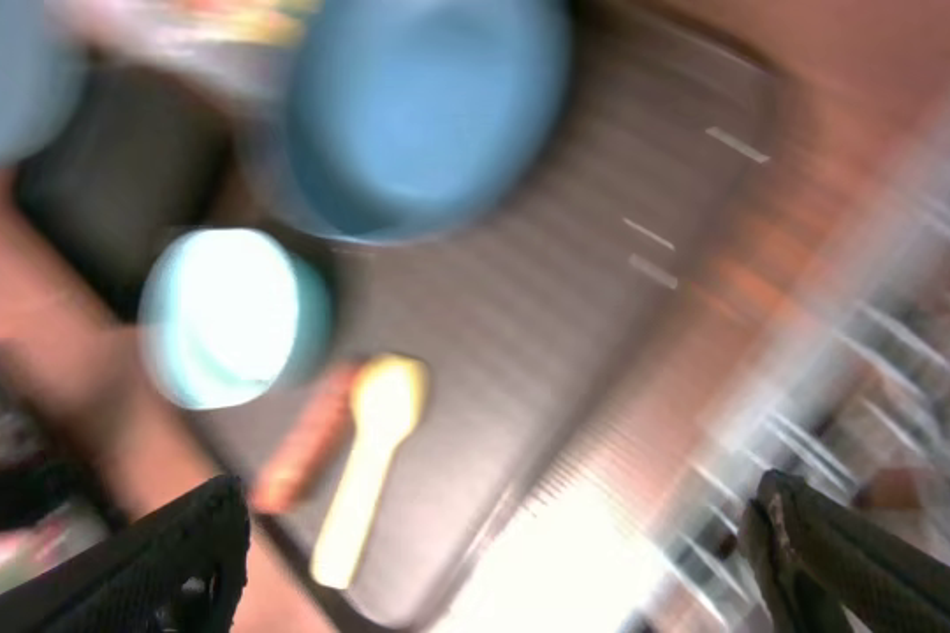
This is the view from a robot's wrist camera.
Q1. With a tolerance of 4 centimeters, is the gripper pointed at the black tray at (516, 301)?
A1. No.

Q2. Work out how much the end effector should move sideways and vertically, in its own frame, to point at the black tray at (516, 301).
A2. 1.5 centimeters to the right, 6.4 centimeters down.

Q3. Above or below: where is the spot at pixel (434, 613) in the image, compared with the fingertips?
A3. Below.

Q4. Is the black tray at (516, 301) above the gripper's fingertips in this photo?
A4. Yes.

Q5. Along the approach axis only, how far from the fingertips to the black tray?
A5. About 24.3 centimeters.

